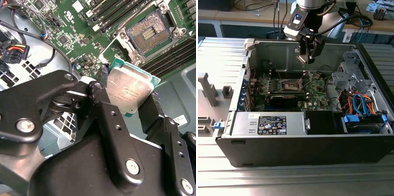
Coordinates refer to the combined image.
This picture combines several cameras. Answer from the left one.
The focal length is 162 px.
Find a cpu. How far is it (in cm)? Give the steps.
Pixel: (128, 88)
Edges: (107, 78), (145, 98)
Size in the image = sqrt((145 - 107)**2 + (98 - 78)**2) = 43 px
Physical size ~ 3.9 cm
Depth = focal length * physical size / size in the image = 162 * 3.9 / 43 = 14.7 cm
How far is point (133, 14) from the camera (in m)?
0.24
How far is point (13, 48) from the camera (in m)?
0.23
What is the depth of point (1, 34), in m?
0.21
